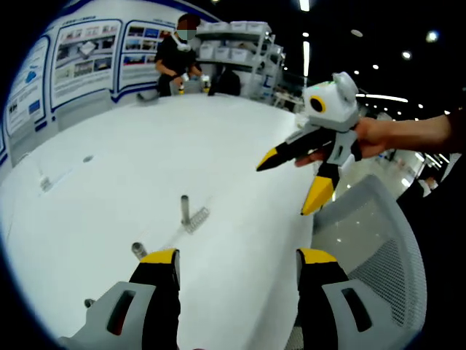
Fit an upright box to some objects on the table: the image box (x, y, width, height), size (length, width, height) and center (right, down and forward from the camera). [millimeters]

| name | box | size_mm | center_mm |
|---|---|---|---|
| metal cylinder | [181, 195, 9, 30] | [11, 10, 58] | [-72, 57, 221] |

